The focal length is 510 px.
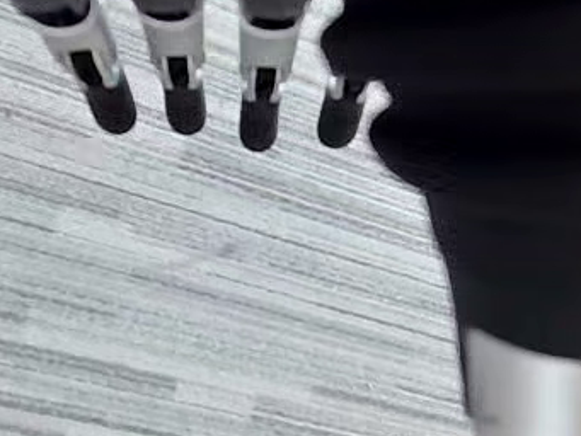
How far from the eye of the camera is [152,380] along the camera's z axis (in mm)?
526

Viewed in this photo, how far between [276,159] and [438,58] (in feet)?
1.683

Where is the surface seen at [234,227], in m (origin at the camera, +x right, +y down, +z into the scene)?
(-0.064, 0.011, 0.569)

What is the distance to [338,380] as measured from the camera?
22.82 inches

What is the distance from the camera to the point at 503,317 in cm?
10.0

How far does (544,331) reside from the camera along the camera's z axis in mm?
96

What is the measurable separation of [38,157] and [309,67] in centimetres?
32.2

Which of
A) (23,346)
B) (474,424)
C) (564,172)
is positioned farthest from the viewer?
(23,346)

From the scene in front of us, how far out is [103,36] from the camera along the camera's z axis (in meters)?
0.105

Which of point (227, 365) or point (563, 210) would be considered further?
point (227, 365)

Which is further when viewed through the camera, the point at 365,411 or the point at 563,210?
the point at 365,411

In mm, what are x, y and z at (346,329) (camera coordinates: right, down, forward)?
(63, 128, 590)

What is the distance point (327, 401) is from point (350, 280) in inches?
5.43

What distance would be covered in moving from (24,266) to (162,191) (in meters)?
0.160

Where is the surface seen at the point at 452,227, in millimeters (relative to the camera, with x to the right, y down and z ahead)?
(30, 2, 98)

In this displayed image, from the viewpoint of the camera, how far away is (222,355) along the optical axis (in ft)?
1.799

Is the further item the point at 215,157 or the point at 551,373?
the point at 215,157

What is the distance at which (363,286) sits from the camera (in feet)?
1.974

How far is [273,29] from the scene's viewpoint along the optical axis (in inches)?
6.37

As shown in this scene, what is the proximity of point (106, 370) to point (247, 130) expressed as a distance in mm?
403

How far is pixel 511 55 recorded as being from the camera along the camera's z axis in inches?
3.11

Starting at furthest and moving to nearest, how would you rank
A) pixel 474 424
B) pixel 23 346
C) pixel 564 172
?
pixel 23 346, pixel 474 424, pixel 564 172

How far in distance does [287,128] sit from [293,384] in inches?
11.42
